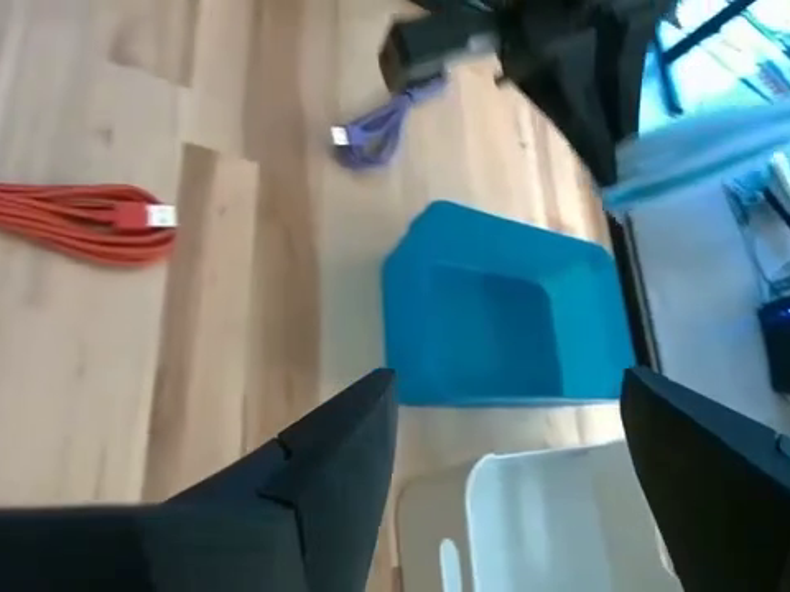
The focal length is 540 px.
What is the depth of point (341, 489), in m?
0.071
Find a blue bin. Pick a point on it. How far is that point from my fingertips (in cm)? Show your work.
Where the fingertips would meet: at (520, 388), depth: about 10.9 cm
Blue bin: at (507, 334), depth: about 42.2 cm
Ahead = object depth - fingertip depth = 42.2 - 10.9 = 31.3 cm
Right of the fingertips: about 2.0 cm
Down from the fingertips: about 1.1 cm
Distance = sqrt(ahead^2 + right^2 + down^2) = sqrt(31.3^2 + 2.0^2 + 1.1^2) = 31.4 cm
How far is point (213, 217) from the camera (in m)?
0.311
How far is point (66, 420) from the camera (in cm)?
24.0
